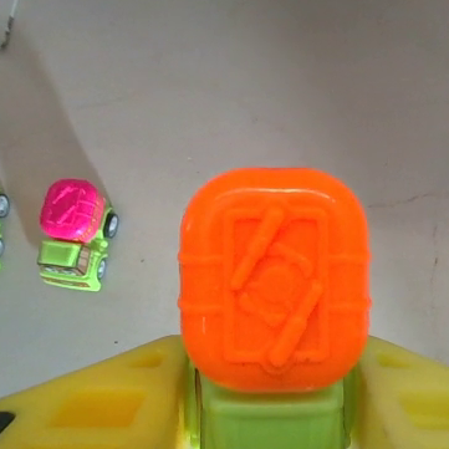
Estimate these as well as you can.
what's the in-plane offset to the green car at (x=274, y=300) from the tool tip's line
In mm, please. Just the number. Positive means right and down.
+0, -28

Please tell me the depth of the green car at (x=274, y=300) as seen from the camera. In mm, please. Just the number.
68

